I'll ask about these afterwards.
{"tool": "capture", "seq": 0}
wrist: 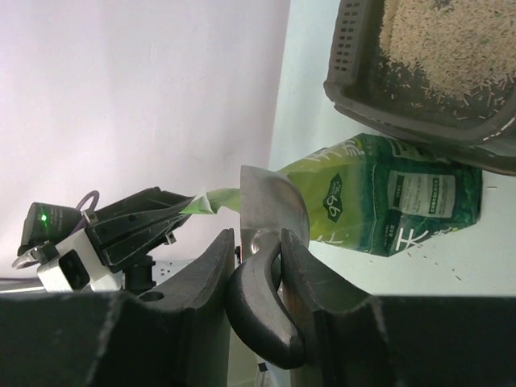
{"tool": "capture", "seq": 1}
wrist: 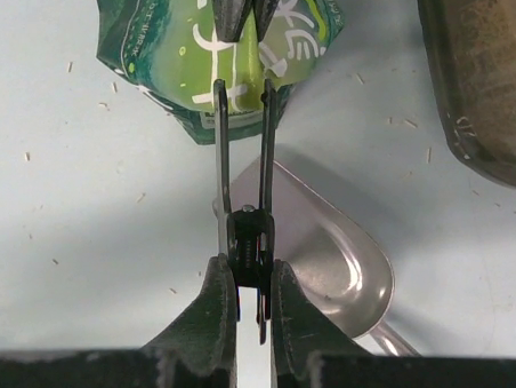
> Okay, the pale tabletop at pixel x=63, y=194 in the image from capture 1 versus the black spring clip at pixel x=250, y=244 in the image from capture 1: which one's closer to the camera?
The black spring clip.
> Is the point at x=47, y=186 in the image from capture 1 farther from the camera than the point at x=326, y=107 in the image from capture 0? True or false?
False.
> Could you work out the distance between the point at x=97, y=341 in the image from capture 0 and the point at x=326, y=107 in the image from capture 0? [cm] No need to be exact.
Approximately 65 centimeters.
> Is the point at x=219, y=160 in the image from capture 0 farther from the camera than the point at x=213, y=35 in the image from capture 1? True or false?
True.
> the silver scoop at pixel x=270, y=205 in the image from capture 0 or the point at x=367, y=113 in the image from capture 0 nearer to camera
The silver scoop at pixel x=270, y=205 in the image from capture 0.
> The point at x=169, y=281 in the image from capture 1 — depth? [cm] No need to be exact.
Approximately 34 centimeters.
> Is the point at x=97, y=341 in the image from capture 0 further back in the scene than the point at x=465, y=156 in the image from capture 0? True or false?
False.
